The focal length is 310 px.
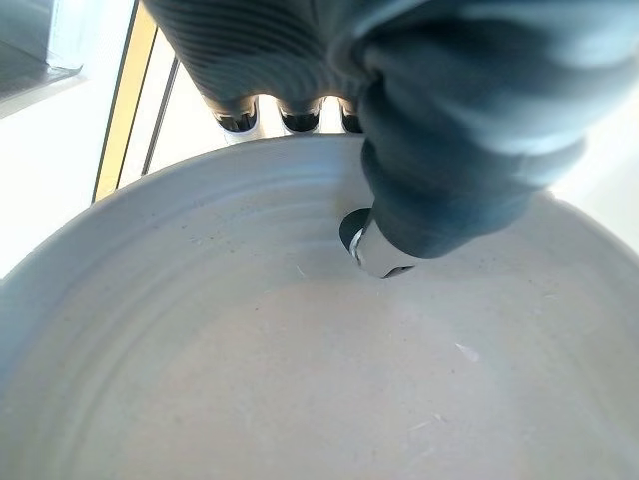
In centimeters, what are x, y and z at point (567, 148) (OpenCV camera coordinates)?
(4.2, -1.9, 5.5)

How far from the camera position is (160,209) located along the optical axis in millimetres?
96

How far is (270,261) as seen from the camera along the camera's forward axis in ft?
0.397

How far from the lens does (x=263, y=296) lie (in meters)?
0.122

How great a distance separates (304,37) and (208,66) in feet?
0.098

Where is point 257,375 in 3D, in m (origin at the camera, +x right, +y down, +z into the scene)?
(-0.025, 0.043, 0.115)

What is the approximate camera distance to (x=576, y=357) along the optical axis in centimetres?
11.3

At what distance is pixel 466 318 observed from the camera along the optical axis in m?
0.124

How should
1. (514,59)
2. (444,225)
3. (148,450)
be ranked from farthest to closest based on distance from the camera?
(148,450)
(444,225)
(514,59)

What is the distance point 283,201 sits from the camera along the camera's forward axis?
112 mm

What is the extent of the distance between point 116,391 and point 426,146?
0.119 meters

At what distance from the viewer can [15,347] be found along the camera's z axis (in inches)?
2.99

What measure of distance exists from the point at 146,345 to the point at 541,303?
146 mm

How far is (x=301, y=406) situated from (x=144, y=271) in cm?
7.1

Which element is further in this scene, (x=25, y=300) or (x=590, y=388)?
(x=590, y=388)

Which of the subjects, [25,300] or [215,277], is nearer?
[25,300]

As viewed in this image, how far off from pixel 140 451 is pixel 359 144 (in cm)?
12.4

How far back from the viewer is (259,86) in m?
0.084

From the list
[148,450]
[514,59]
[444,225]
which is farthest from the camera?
[148,450]

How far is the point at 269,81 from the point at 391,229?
5.0 centimetres

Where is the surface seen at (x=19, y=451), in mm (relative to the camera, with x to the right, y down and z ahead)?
(-83, 52, 83)

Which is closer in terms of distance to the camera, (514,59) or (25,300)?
(514,59)

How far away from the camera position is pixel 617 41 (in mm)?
42
